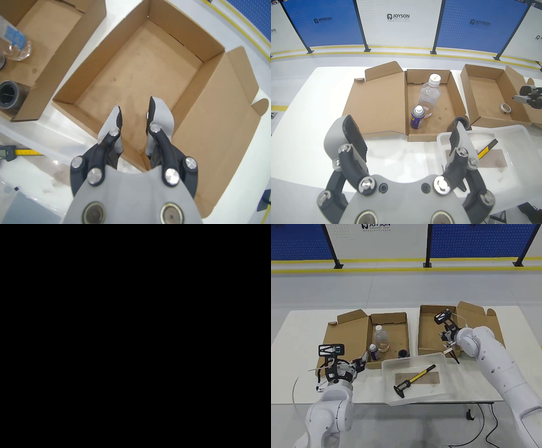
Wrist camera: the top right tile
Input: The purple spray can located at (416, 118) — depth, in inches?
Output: 12.8 inches
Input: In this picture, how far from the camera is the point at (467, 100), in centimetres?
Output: 44.3 centimetres
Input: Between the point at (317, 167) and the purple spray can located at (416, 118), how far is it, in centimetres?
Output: 37.3 centimetres
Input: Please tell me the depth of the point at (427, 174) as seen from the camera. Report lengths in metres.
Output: 0.319 metres
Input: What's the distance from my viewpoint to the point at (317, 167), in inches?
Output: 12.8 inches
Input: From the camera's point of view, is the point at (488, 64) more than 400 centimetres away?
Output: nope
